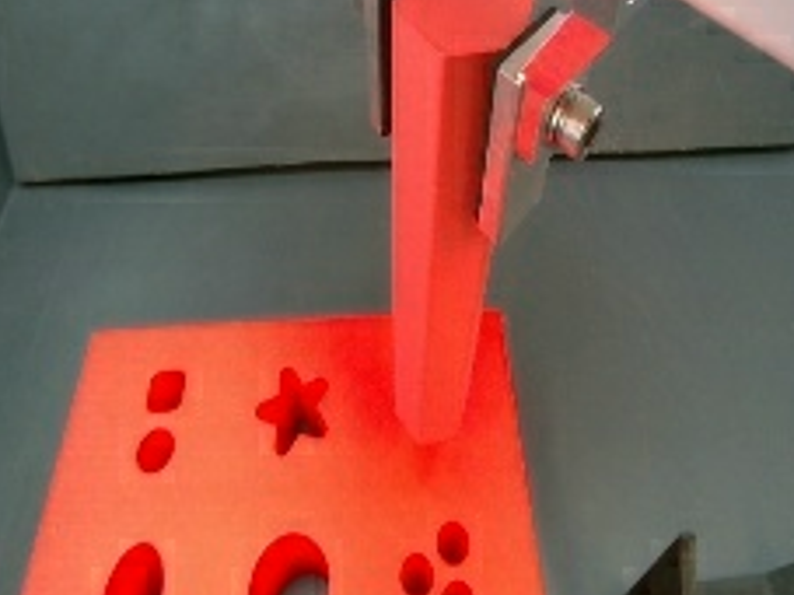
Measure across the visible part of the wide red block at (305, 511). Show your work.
Real size ~ 22.7 cm
Opposite edges: (47, 511), (529, 511)
Size in pixels = 529 - 47 = 482 px
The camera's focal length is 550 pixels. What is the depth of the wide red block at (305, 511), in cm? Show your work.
Distance = focal length * real size / size in pixels = 550 * 22.7 / 482 = 25.9 cm
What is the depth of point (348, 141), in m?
0.43
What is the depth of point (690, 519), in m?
0.31
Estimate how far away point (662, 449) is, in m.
0.33
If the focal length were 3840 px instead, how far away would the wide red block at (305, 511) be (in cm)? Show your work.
Distance = focal length * real size / size in pixels = 3840 * 22.7 / 482 = 180.8 cm
